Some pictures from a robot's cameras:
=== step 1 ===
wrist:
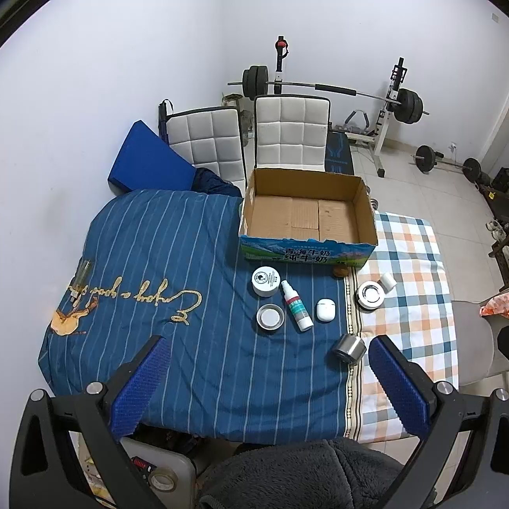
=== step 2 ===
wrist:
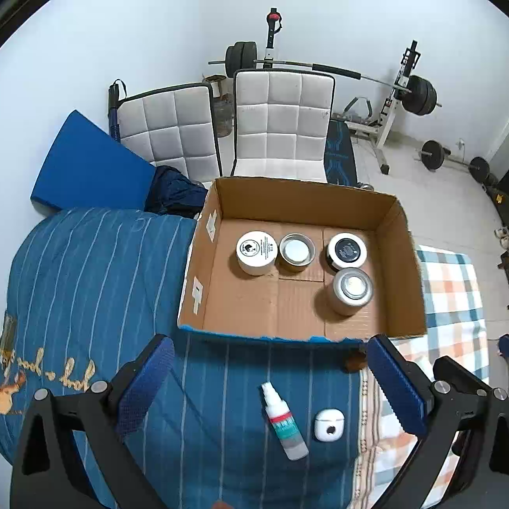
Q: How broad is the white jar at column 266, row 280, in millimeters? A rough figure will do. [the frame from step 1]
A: 67
